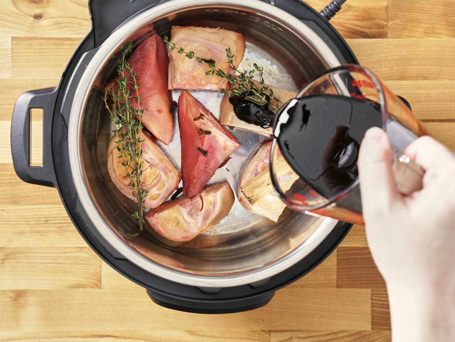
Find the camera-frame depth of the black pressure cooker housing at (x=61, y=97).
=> That's 446 millimetres.
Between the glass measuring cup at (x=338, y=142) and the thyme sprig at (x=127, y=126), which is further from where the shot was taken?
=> The thyme sprig is further.
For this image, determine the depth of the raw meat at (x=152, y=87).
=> Somewhere near 503 millimetres.
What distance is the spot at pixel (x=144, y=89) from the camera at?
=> Maybe 502 millimetres.
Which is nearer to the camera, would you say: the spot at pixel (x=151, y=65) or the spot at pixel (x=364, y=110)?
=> The spot at pixel (x=364, y=110).
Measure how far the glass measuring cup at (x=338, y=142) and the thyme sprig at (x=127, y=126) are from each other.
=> That's roughly 181 millimetres.
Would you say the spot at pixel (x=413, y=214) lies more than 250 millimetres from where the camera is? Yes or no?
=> yes
